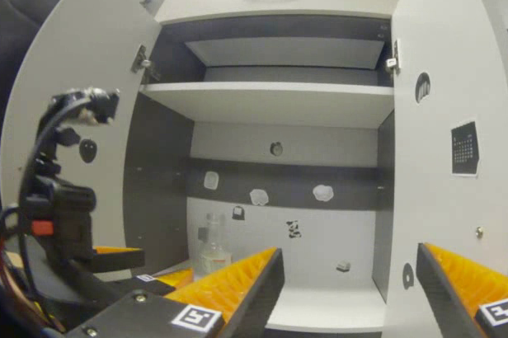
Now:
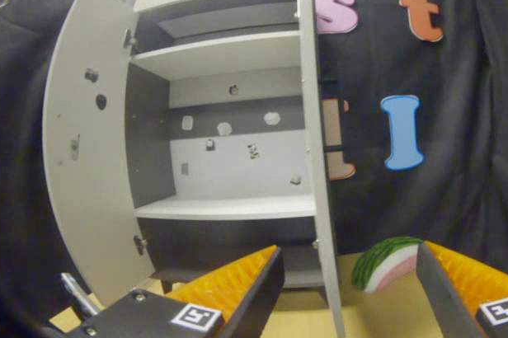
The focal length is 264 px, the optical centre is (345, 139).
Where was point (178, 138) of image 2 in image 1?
[198, 197]
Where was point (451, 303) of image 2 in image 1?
on the gripper
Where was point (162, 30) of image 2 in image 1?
[190, 53]
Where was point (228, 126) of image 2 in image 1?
[264, 194]
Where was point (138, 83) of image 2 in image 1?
[151, 123]
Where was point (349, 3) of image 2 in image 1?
hidden
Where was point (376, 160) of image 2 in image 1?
hidden
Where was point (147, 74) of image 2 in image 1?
[163, 110]
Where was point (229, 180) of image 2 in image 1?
hidden
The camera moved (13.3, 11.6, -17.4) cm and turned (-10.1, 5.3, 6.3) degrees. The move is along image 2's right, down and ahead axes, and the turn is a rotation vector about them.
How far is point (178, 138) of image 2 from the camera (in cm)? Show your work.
In image 1: (198, 197)
Lens distortion: too large to triangulate
Depth ~ 76.4 cm
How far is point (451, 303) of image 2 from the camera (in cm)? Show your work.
In image 1: it moves with the camera, so can't triangulate
Depth ~ 8.3 cm
